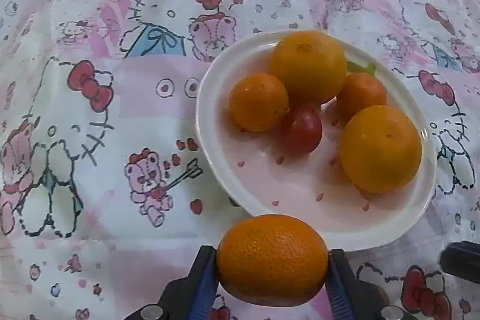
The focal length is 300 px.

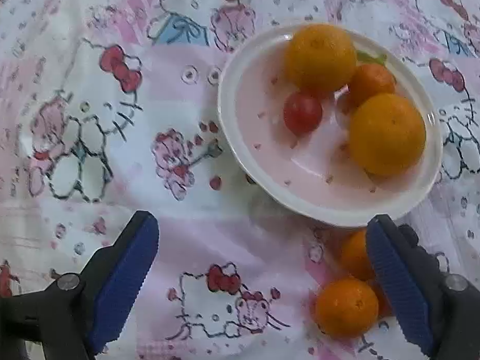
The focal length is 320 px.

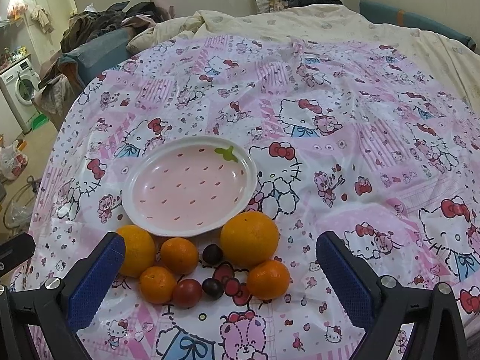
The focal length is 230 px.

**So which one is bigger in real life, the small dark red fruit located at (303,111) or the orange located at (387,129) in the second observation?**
the orange

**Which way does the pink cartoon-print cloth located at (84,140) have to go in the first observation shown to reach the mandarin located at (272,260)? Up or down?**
down

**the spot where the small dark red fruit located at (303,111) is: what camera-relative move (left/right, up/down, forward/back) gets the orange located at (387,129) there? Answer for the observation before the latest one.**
left by 5.8 centimetres, up by 1.5 centimetres, forward by 2.7 centimetres

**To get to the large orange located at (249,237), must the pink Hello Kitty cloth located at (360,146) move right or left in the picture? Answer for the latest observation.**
left

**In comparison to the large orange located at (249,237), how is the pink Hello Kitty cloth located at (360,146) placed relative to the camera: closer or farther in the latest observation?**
farther

